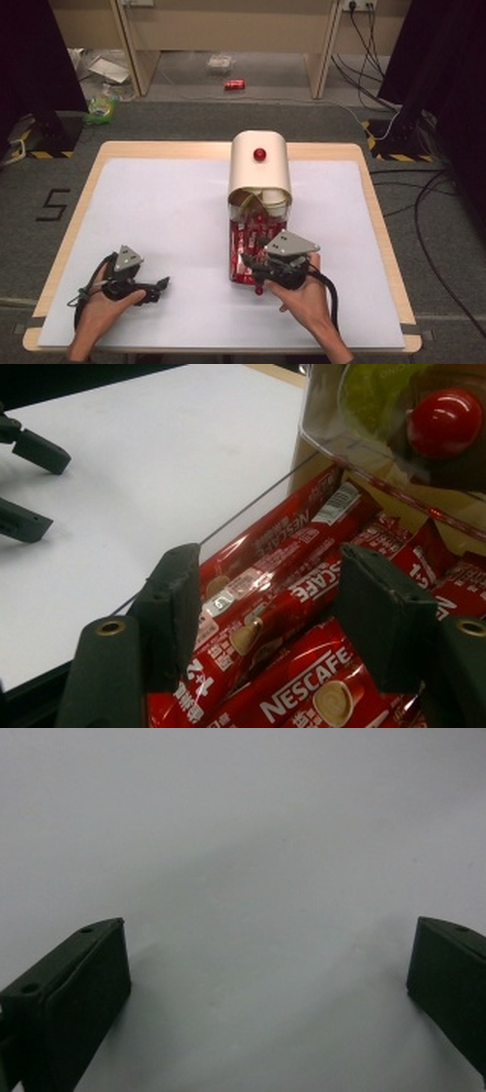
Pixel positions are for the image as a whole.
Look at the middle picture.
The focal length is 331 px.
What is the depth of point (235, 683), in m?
0.12
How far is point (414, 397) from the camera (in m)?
0.11
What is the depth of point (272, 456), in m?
0.33
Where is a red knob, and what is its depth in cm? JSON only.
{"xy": [445, 423], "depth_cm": 8.3}
